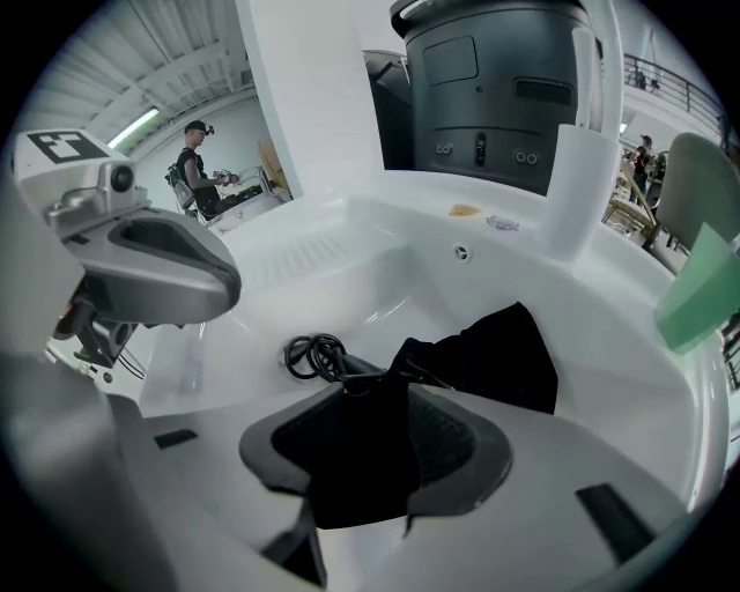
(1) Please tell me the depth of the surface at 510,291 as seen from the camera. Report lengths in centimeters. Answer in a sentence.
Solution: In this image, the depth of the surface at 510,291 is roughly 15.7 centimetres.
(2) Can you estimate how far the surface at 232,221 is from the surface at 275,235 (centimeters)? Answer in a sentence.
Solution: The estimated distance from the surface at 232,221 to the surface at 275,235 is 38.0 centimetres.
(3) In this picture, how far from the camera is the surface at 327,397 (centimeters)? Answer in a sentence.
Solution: Relative to the camera, the surface at 327,397 sits at a depth of 7.9 centimetres.
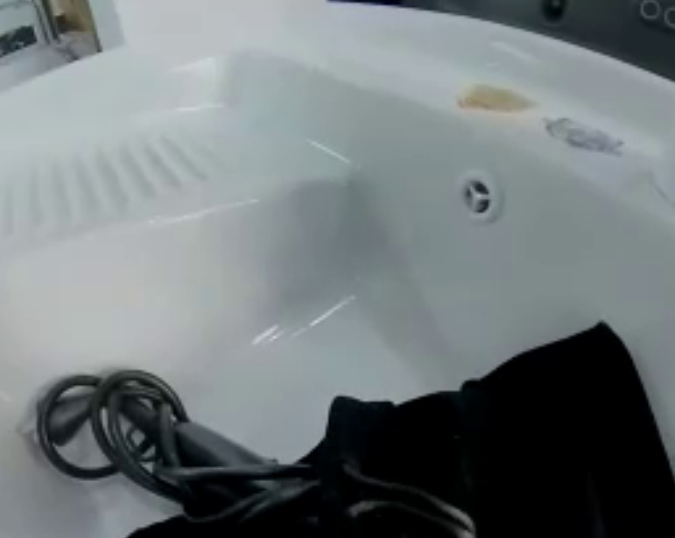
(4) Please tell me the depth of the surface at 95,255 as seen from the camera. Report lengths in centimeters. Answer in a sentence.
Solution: In this image, the depth of the surface at 95,255 is roughly 19.9 centimetres.
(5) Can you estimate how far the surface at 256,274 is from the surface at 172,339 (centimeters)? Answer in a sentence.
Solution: The estimated distance from the surface at 256,274 to the surface at 172,339 is 6.7 centimetres.
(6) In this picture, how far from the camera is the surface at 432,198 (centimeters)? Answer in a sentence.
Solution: Relative to the camera, the surface at 432,198 sits at a depth of 22.3 centimetres.
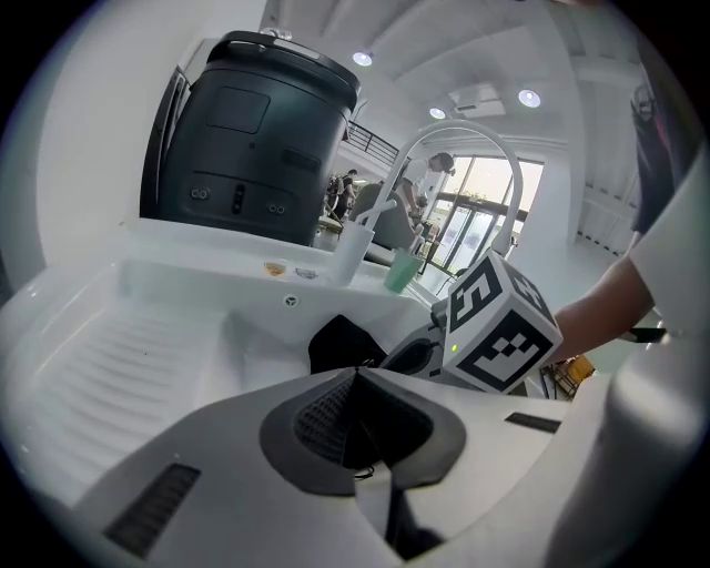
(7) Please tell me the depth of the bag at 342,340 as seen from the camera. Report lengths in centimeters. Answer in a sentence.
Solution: In this image, the depth of the bag at 342,340 is roughly 31.9 centimetres.
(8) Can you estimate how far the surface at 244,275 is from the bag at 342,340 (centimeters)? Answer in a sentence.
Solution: The estimated distance from the surface at 244,275 to the bag at 342,340 is 20.9 centimetres.
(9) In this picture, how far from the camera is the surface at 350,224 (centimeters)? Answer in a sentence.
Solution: Relative to the camera, the surface at 350,224 sits at a depth of 27.3 centimetres.
